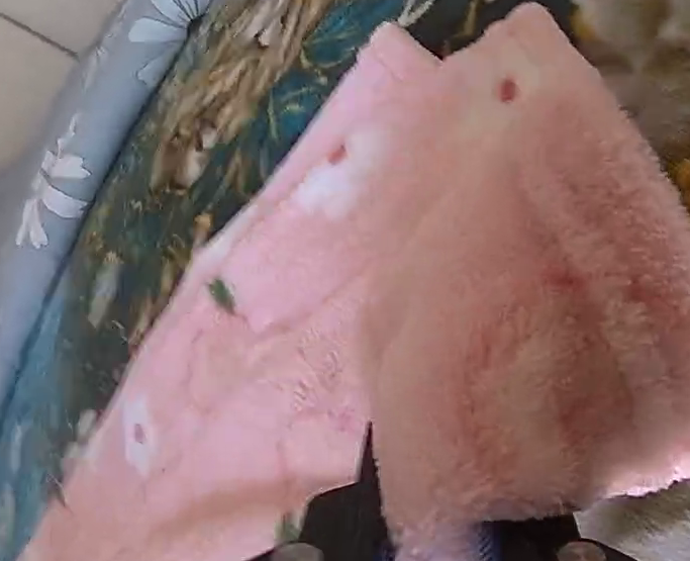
Query: For this image, determine the depth of the spot at pixel (119, 303).
[a] 438 mm
[b] 1215 mm
[c] 729 mm
Result: [a]
Query: At what distance from the camera does the spot at pixel (473, 522) appear?
[a] 87 mm
[b] 56 mm
Result: [a]
Query: Are the camera and the spot at pixel (152, 62) less than 300 mm apart?
[a] Yes
[b] No
Result: [b]
Query: Given 110 mm, is the spot at pixel (579, 24) nearer the camera than that?
[a] No
[b] Yes
Result: [a]
Query: Between the spot at pixel (186, 123) and the spot at pixel (72, 340), which is further from where the shot was taken?
[a] the spot at pixel (72, 340)
[b] the spot at pixel (186, 123)
Result: [a]
Query: Camera-to-spot at pixel (578, 23) range?
[a] 163 mm
[b] 268 mm
Result: [a]
